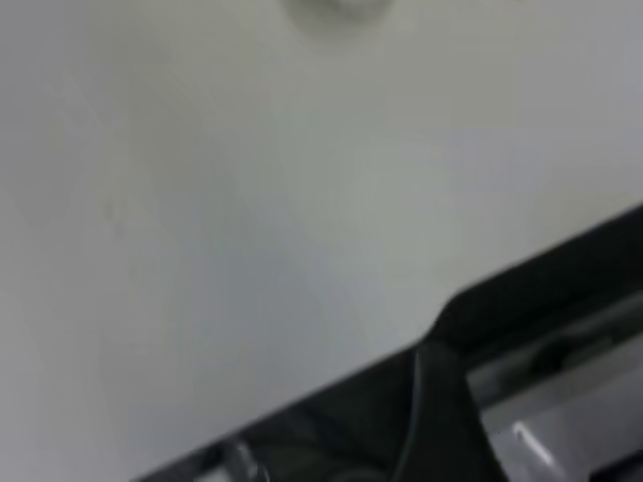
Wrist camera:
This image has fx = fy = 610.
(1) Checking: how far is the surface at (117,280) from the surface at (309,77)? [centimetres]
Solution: 24.5cm
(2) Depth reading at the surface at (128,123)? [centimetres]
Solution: 54.1cm
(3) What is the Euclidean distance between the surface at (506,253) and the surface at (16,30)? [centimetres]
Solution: 47.1cm
